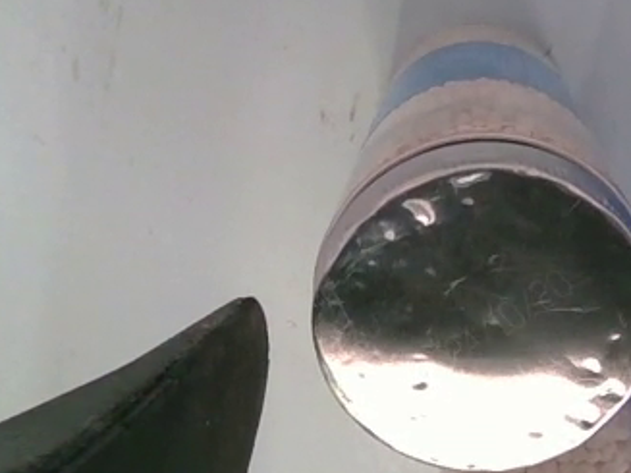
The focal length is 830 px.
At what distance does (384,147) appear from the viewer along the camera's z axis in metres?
0.151

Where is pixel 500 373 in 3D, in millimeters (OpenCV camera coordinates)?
(31, 23, 134)

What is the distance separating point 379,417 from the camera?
5.56 inches

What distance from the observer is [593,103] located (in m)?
0.260

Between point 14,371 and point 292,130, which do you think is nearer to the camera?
point 292,130

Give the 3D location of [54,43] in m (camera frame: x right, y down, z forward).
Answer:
(-0.081, -0.062, 0.285)

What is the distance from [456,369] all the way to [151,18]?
7.21 inches

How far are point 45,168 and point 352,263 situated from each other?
0.645 ft

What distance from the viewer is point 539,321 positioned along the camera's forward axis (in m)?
0.130

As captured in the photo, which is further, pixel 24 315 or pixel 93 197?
pixel 24 315

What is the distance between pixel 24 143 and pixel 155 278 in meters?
0.062

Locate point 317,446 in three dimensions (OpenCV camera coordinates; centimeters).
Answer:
(0.2, 8.1, 32.8)

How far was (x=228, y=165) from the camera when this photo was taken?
29.1 centimetres

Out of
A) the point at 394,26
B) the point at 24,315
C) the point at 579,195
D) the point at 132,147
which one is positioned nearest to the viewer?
the point at 579,195

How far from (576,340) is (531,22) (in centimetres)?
15.3

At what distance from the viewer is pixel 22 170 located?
30.4 cm

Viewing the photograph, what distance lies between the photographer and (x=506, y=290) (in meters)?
0.129

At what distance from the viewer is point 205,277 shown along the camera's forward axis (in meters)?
0.308

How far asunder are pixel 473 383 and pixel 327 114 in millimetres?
158

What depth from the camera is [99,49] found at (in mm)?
283

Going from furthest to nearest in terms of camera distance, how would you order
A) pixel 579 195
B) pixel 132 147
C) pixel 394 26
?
pixel 132 147, pixel 394 26, pixel 579 195

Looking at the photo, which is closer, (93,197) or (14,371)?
(93,197)
